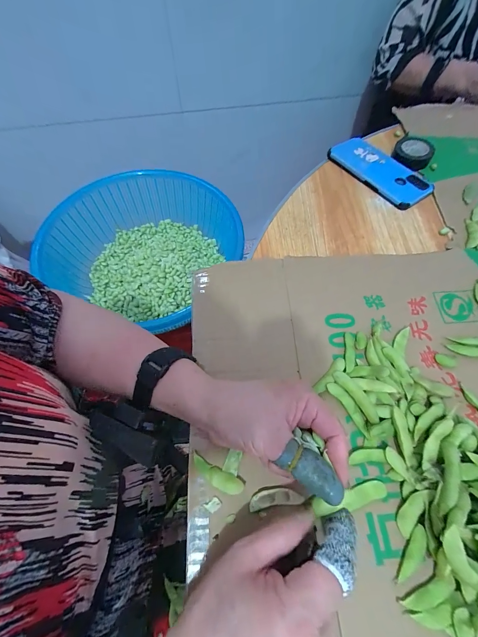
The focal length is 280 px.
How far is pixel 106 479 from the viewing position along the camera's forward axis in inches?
11.20

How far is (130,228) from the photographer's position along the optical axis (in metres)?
0.703

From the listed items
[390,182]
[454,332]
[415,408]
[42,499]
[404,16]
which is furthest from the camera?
[404,16]

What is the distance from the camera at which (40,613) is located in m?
0.197

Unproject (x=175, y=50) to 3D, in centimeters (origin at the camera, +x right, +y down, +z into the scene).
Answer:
(-8.1, -33.9, 34.9)

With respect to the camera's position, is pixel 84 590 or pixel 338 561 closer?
pixel 338 561

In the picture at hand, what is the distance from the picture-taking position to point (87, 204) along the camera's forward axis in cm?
61.9

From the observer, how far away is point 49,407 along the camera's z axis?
0.705ft

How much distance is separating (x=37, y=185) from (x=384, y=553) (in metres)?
1.353

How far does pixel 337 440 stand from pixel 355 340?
0.133m

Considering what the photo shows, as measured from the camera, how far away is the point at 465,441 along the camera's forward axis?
240 millimetres

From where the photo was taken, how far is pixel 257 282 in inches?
13.19

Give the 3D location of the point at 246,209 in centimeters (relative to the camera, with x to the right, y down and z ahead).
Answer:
(3.4, -50.2, 127.4)

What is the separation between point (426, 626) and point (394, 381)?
183mm

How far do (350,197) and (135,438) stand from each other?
18.39 inches

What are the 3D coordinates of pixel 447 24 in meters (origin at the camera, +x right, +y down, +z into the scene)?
(0.457, -0.643, 0.603)

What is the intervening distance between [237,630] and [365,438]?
177 millimetres

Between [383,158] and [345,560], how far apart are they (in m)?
0.528

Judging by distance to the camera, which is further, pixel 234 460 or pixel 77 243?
pixel 77 243

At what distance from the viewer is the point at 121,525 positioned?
1.028ft

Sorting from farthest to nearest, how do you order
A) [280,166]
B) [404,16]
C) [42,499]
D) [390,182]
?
[280,166] → [404,16] → [390,182] → [42,499]

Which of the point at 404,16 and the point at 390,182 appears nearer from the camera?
the point at 390,182

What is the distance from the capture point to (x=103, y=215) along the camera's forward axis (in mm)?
656
